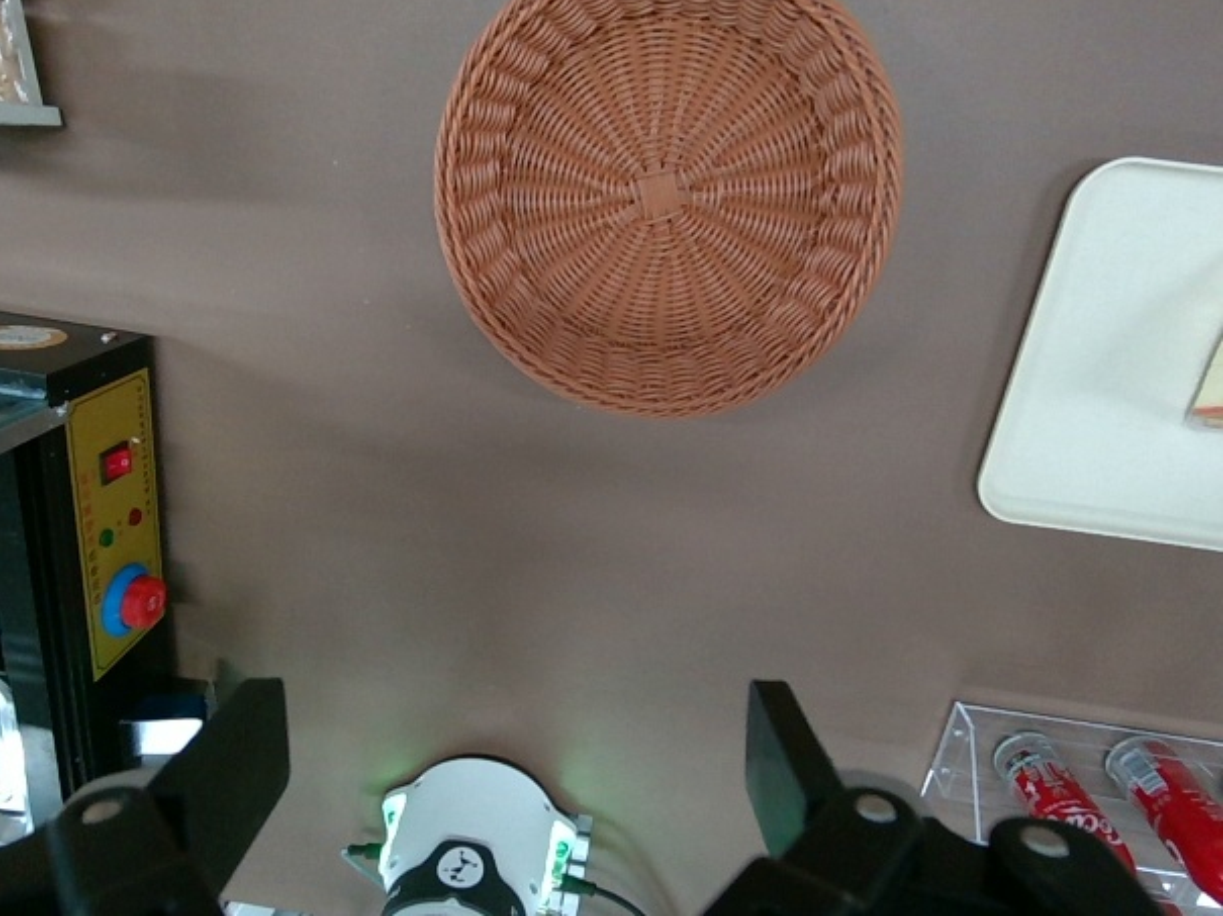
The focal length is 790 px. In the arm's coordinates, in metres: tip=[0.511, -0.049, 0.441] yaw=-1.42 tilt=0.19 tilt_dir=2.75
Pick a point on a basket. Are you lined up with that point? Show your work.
Basket: at (668, 176)
Spot straight below the gripper: (619, 321)
Error right in the image ≈ 0.033 m
Error up in the image ≈ 0.099 m
Image right, in the arm's axes = (cos(yaw), sin(yaw)) = (cos(-1.42), sin(-1.42)) = (0.150, -0.989)
Image up, in the arm's axes = (-sin(yaw), cos(yaw)) = (0.989, 0.150)
Move = error right * image right + error up * image up = 0.033 * (0.150, -0.989) + 0.099 * (0.989, 0.150) = (0.103, -0.018) m
Goal = tip + move = (0.511, -0.049) + (0.103, -0.018) = (0.614, -0.067) m
Distance to move = sqrt(0.103^2 + (-0.018)^2) = 0.105 m
Lined up (within 0.02 m)? 0.105 >= 0.02, so no
